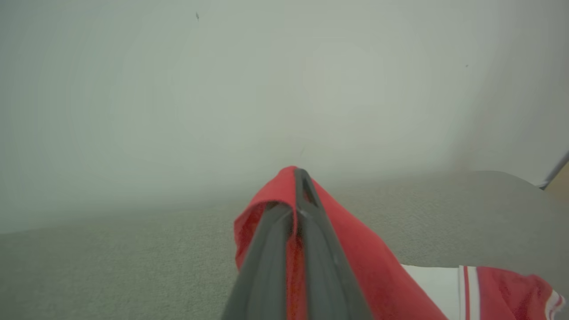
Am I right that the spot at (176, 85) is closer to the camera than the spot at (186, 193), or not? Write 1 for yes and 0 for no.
1

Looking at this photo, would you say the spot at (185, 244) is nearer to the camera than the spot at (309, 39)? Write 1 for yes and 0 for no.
1

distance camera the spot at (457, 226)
0.314 meters.

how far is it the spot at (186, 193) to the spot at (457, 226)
0.495 meters.

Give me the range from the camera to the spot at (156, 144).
0.396 meters.

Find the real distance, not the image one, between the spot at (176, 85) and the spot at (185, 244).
0.259 meters.

